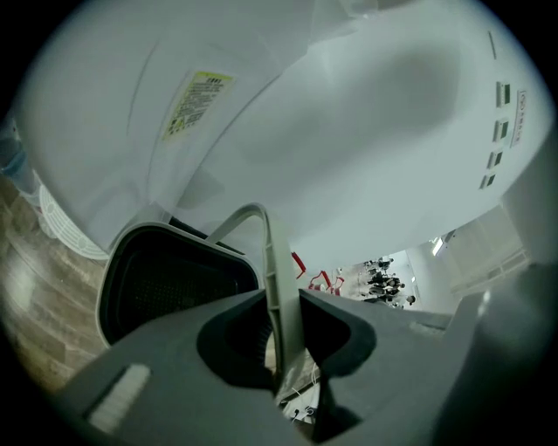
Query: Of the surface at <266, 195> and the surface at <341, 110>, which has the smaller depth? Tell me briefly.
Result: The surface at <341, 110>.
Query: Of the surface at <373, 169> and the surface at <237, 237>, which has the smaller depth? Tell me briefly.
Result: The surface at <373, 169>.
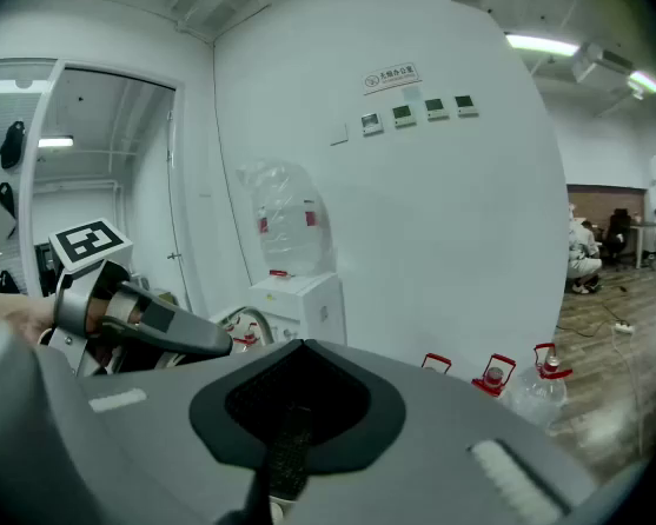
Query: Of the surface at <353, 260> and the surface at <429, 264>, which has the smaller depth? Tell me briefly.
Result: The surface at <429, 264>.
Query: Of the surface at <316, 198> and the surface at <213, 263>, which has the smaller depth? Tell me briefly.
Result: The surface at <316, 198>.
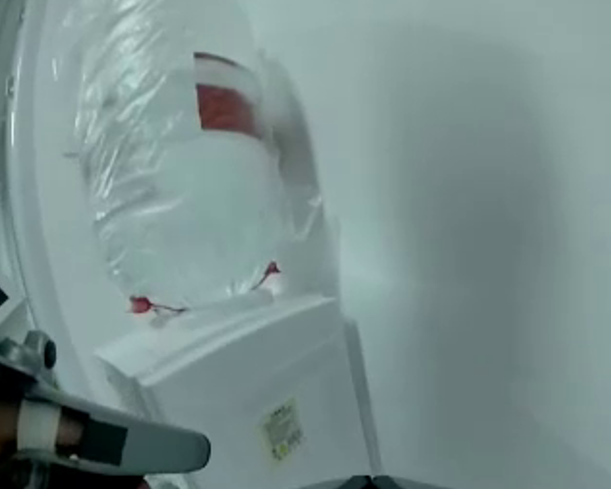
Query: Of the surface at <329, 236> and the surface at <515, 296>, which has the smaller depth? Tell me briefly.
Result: The surface at <515, 296>.
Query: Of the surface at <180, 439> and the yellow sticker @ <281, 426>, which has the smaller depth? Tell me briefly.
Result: The surface at <180, 439>.
